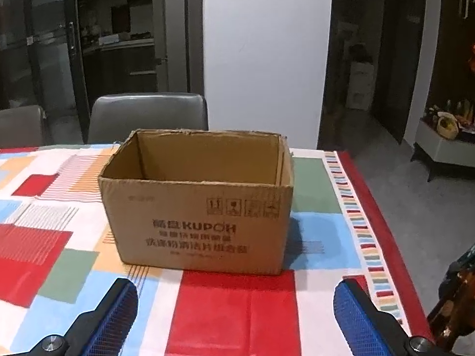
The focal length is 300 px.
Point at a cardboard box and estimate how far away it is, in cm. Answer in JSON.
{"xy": [189, 199], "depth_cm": 33.6}
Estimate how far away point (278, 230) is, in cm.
35.4
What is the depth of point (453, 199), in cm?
182.4
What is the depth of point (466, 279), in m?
0.433
